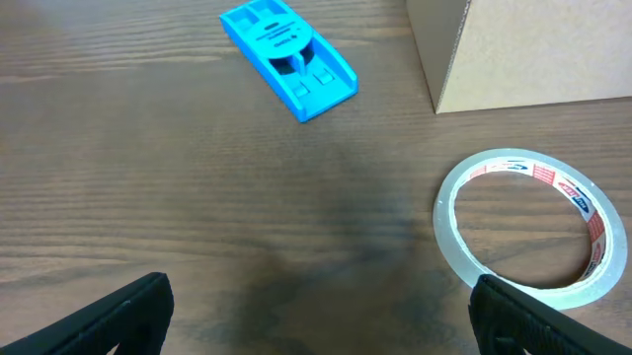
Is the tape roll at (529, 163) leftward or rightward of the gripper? right
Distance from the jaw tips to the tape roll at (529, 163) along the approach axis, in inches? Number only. 4.2
